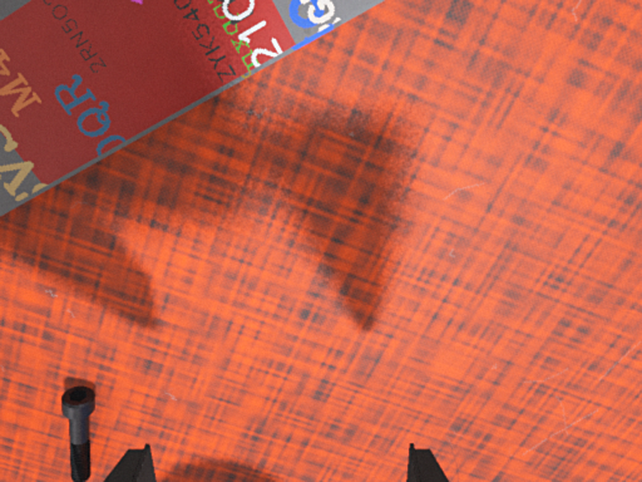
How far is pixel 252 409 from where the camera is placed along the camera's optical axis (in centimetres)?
18.2

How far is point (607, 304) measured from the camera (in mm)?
162

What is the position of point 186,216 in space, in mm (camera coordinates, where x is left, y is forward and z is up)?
(35, 152, 6)

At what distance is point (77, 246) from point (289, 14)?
86 millimetres

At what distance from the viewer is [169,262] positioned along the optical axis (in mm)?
159

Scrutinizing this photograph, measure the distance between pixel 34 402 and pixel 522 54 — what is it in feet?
0.554

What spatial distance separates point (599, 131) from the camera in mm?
140

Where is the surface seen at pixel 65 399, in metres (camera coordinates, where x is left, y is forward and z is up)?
(0.074, 0.173, -0.046)

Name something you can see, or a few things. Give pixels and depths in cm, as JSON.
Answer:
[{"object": "bolt", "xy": [79, 429], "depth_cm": 17.8}]

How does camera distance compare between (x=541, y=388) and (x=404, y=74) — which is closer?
(x=404, y=74)

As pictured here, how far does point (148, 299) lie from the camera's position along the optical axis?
164 millimetres

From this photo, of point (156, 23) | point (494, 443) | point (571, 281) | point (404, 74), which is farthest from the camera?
point (494, 443)

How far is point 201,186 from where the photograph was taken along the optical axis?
5.84 inches

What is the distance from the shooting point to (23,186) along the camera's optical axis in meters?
0.128

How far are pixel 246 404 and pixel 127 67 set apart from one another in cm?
10.7

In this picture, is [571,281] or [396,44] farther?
[571,281]

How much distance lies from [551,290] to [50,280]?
0.447 ft

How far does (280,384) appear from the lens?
0.582 feet
